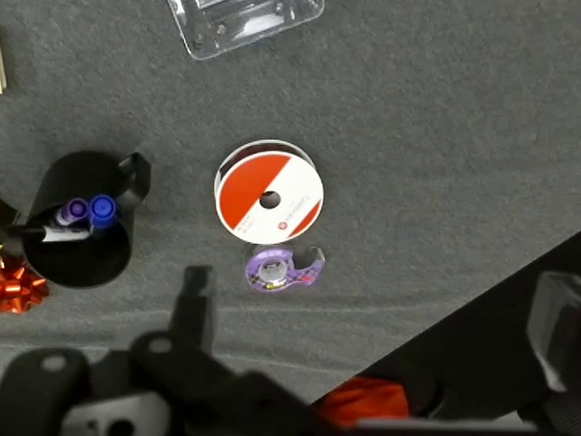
<question>Report the depth value at the spot at 355,182.</question>
<answer>0.581 metres.</answer>
<question>How much distance separates the camera from the spot at 489,270?</question>
<answer>0.668 metres.</answer>
<question>Let me know the depth of the black cup at 80,182.</question>
<answer>0.444 metres.</answer>
<question>From this vantage point, how far off is the spot at 481,19?</question>
<answer>0.512 metres.</answer>
<question>how far away is the spot at 14,435 from the camera in this shot</question>
<answer>0.087 metres.</answer>
<question>Camera distance of the spot at 111,205?</question>
<answer>0.372 metres.</answer>
<question>Looking at this photo, what's the depth of the spot at 151,7?</question>
<answer>0.465 metres.</answer>
<question>Tell me the distance between the black cup at 80,182 and the spot at 481,19.</question>
<answer>0.357 metres.</answer>
